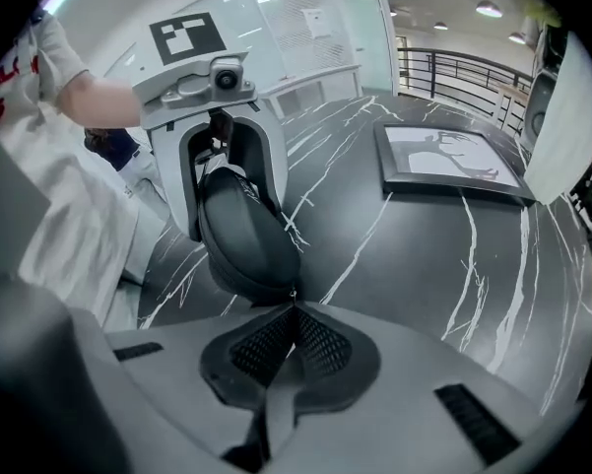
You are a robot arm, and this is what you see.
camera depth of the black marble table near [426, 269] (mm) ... 88
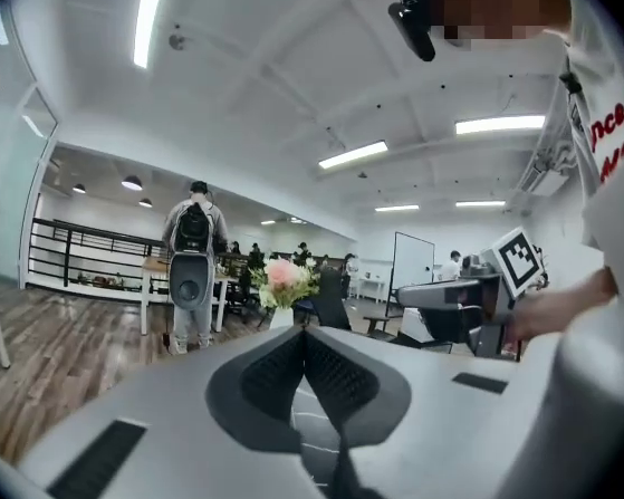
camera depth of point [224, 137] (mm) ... 2529
